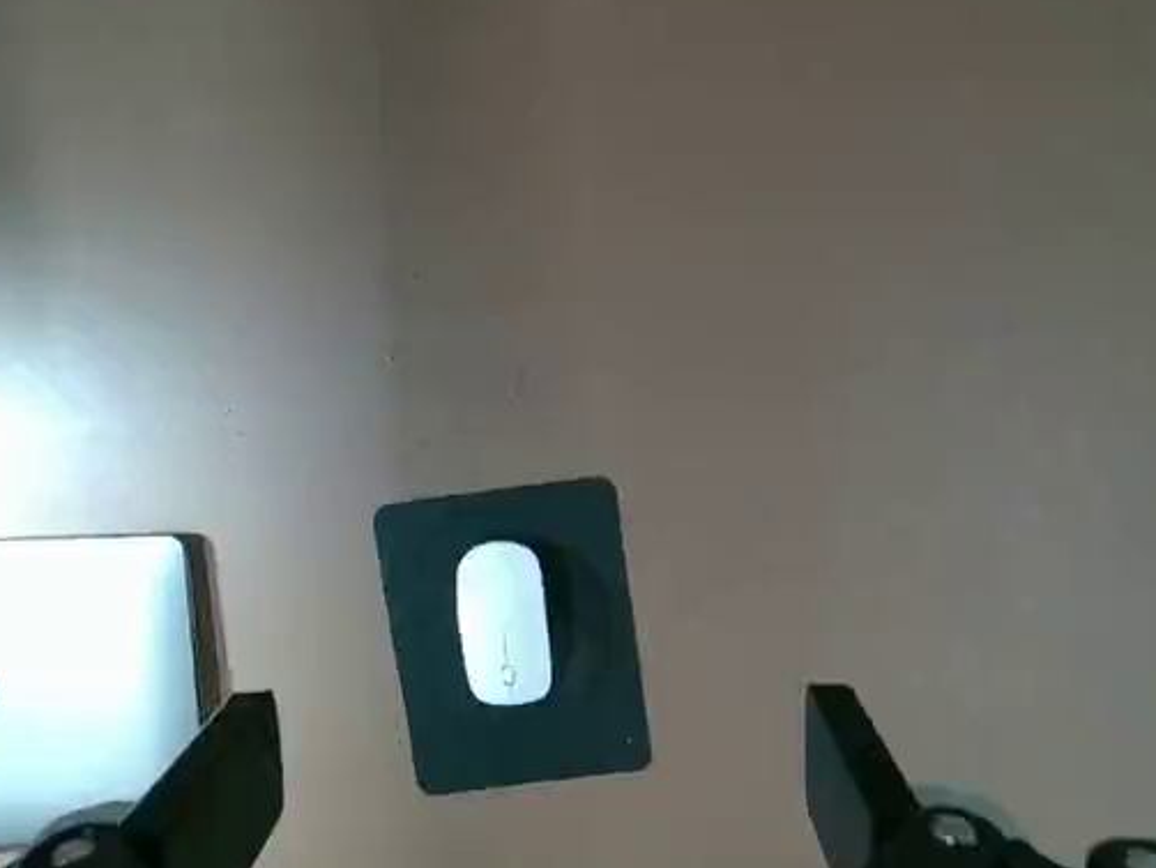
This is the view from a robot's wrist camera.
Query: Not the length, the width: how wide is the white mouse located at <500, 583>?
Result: 6.0cm
